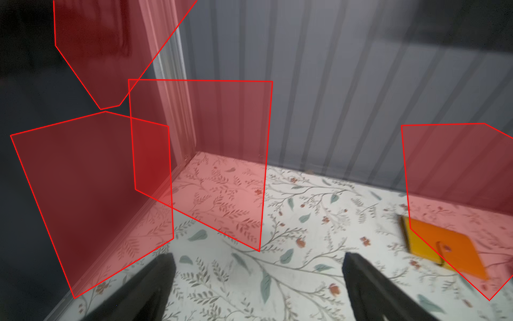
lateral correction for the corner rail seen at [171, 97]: left
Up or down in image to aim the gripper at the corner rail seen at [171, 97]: up
